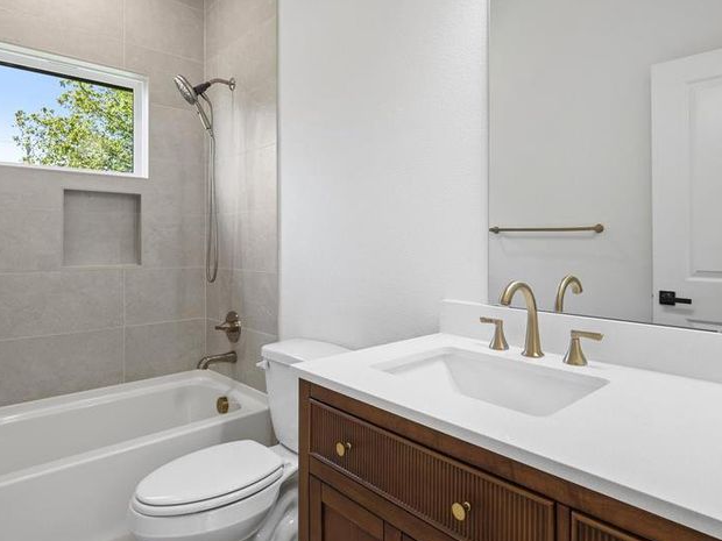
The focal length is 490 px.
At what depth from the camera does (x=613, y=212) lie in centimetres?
115

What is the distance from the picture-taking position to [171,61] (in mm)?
2768

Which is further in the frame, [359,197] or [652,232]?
[359,197]

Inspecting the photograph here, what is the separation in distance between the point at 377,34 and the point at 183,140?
1.52m

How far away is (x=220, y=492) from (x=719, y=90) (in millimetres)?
1626

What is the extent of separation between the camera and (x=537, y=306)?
1286mm

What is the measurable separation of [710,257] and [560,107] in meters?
0.52

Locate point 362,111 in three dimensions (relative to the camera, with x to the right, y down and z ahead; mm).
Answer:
(10, -602, 1817)

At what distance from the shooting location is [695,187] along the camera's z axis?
102cm

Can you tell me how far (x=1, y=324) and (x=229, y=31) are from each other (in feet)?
6.00

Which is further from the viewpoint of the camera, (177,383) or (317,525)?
(177,383)

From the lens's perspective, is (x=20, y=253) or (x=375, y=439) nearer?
(x=375, y=439)

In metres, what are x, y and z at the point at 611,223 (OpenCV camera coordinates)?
(0.61, -0.11, 1.16)

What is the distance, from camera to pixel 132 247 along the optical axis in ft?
8.93

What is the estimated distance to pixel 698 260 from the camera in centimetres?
102

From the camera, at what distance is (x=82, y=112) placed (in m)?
2.62

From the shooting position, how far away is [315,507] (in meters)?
1.11

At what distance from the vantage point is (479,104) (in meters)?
1.42

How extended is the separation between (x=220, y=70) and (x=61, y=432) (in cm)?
201

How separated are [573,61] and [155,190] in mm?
2247

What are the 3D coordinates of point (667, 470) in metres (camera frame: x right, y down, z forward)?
(0.39, 0.25, 0.60)

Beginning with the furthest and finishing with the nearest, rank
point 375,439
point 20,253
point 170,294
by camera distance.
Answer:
point 170,294 → point 20,253 → point 375,439

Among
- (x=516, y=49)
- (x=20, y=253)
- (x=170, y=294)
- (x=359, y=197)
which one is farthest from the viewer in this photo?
(x=170, y=294)
